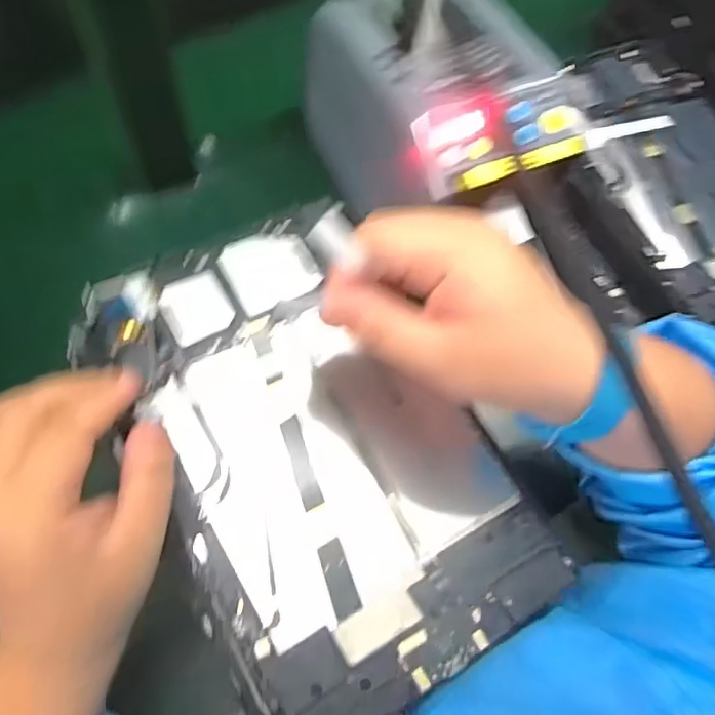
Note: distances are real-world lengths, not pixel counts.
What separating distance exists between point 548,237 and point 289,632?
338 millimetres

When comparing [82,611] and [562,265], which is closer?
[82,611]

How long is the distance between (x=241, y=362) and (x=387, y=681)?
0.16 metres

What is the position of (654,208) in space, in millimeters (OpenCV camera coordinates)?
(215, -108, 442)

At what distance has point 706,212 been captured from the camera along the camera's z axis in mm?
448

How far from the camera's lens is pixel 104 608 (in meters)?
0.23

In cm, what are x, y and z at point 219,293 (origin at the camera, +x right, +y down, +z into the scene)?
(-7.2, -3.3, 31.3)

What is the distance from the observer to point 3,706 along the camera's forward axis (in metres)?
0.24

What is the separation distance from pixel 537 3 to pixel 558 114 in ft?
3.58

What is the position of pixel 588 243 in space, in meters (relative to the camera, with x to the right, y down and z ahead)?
(0.169, -0.083, 0.446)

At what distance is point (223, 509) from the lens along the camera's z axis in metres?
0.27

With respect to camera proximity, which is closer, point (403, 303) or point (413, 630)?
point (403, 303)

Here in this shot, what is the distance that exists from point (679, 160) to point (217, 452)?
407mm

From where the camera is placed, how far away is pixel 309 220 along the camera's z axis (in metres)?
0.35

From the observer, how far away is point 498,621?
263mm

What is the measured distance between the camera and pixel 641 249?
42.6 cm

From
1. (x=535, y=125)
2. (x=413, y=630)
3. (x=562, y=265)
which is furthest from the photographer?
(x=562, y=265)

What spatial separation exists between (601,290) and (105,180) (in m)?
0.76

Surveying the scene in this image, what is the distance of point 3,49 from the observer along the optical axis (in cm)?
87.2

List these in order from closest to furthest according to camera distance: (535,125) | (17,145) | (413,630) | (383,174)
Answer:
(413,630)
(535,125)
(383,174)
(17,145)

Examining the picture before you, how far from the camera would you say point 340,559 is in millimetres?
265

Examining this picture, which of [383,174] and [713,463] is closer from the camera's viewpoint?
[713,463]

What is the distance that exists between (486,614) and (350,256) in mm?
166
